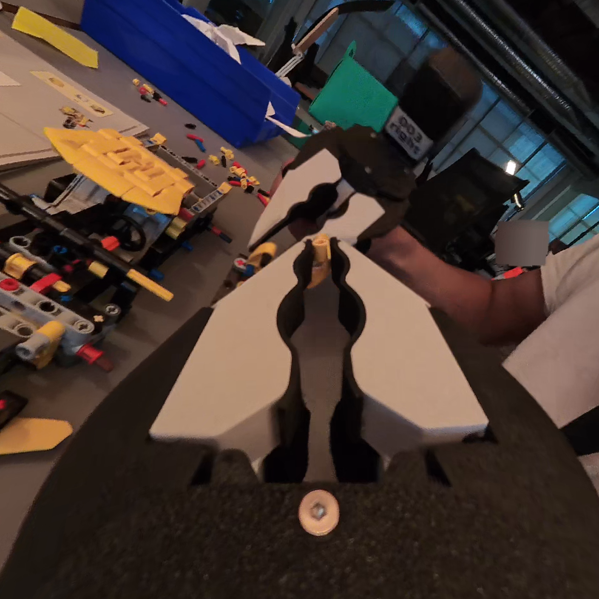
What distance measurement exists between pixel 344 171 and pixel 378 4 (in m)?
1.532

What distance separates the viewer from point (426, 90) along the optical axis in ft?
0.700

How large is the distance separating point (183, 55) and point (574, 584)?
0.594m

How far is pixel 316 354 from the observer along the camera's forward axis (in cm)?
28.4

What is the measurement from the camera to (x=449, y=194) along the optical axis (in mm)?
1308

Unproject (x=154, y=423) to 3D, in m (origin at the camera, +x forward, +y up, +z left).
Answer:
(0.070, -0.023, 0.027)

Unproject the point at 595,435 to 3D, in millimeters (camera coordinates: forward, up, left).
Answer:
(228, -93, -207)

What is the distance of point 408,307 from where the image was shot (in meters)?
0.094

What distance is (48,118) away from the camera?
0.289 meters

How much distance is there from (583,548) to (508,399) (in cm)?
2.5

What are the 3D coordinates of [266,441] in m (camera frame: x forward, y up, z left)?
(0.073, -0.029, 0.006)

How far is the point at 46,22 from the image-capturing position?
410 mm

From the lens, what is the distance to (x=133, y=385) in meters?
0.078

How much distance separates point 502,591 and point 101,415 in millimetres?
71

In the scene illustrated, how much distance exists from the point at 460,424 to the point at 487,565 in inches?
0.92

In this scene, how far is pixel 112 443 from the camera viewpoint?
2.66 inches

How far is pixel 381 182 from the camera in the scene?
254mm

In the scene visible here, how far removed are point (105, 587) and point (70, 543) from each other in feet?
0.039
